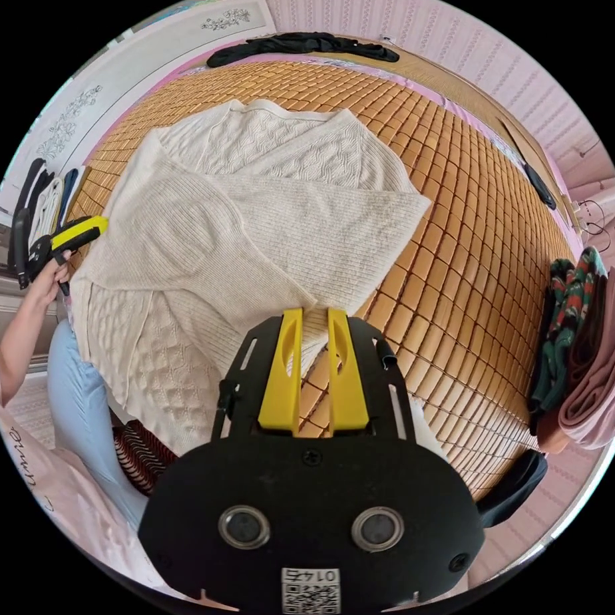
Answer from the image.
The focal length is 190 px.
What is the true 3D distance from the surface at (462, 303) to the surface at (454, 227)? Around 10.8 cm.
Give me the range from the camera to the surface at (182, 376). Roughly 18.8 cm from the viewpoint.
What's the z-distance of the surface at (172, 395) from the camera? I'd say 18.9 cm.
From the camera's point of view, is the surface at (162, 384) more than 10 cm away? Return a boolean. True
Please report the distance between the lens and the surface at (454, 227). The depth is 19.9 cm.
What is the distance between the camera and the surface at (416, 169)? Looks like 20.9 cm.
